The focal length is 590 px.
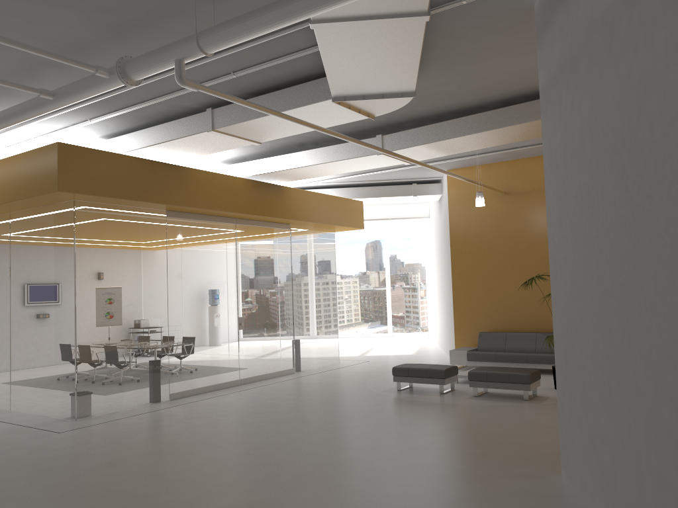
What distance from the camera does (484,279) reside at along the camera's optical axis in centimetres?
1317

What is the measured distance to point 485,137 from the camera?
9.07 metres

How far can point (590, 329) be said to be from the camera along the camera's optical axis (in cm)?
454

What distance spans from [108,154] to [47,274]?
7.05ft

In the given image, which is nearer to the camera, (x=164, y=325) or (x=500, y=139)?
(x=500, y=139)

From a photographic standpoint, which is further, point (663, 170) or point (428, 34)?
point (428, 34)

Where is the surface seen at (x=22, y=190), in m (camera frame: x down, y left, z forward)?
(-0.93, 4.66, 8.64)

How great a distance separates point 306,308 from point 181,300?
362 cm

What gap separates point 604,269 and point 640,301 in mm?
595

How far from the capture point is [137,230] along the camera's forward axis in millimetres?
9724

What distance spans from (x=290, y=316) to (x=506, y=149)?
5.73 m

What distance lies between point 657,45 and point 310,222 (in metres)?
9.90

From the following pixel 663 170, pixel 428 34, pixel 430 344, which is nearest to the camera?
pixel 663 170

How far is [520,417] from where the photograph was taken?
7.87m

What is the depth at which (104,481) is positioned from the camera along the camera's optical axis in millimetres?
5732

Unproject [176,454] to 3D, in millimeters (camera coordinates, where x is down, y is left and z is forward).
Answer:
(2265, 1832, 6617)

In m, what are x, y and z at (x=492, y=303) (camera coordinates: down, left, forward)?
(1.11, -3.41, 13.06)

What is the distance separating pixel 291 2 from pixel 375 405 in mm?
6229

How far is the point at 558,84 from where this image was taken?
200 inches

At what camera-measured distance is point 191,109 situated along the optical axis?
28.2 ft

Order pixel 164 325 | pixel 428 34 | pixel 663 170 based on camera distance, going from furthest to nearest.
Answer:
1. pixel 164 325
2. pixel 428 34
3. pixel 663 170

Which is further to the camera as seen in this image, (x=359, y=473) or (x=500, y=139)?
(x=500, y=139)

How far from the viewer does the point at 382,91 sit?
6.93 meters
